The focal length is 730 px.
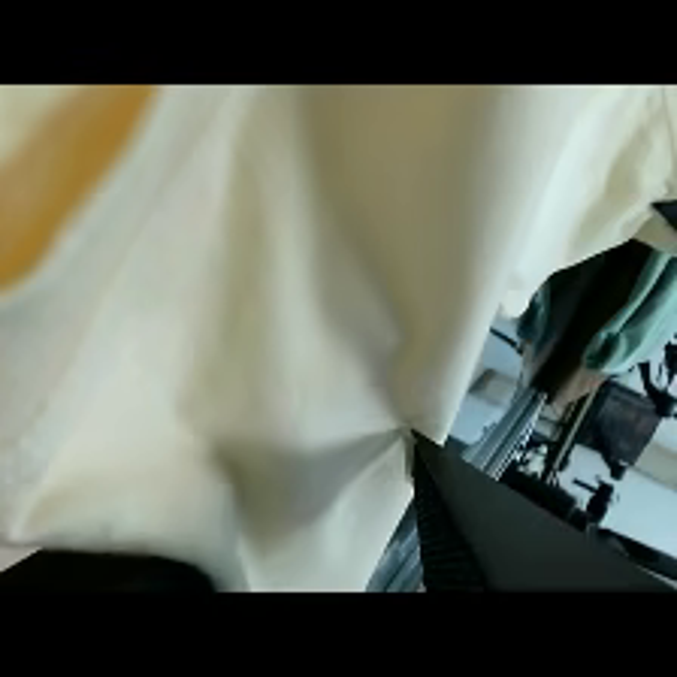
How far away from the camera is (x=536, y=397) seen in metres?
0.764

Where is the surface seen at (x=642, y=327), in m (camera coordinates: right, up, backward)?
(0.364, 0.025, -0.807)

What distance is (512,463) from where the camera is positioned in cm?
69.8

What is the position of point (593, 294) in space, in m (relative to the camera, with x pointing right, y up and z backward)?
(0.312, 0.062, -0.813)

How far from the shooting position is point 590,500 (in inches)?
130.34

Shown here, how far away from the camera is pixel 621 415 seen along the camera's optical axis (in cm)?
291.6

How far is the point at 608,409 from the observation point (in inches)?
115.77

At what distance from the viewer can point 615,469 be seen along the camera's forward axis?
3.169 metres

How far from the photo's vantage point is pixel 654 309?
79.6cm

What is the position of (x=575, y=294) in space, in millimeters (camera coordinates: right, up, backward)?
(293, 62, -817)

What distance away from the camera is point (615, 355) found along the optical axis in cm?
82.8

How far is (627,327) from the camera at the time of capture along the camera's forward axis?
81.4 centimetres
